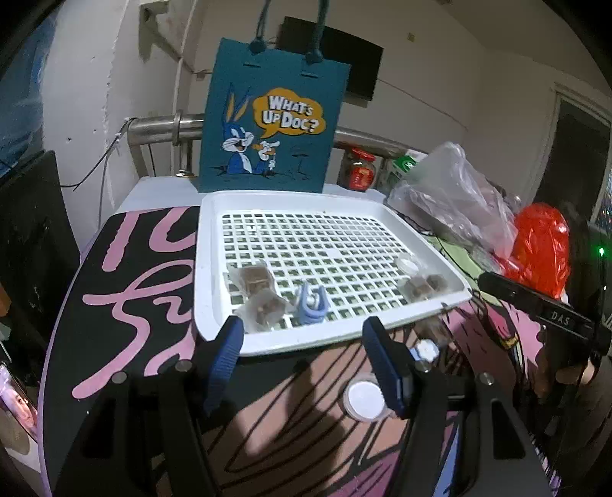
The distance from the camera to pixel (447, 173) is 0.399 m.
The distance from pixel (447, 173) to pixel (304, 366) is 0.457 m.
Relative to the camera, pixel (458, 169) sits at a depth of 0.373 m.
In this image, the depth of pixel (345, 317) is roughly 0.211 m.
From the lens, pixel (401, 177) is about 0.546 m away.
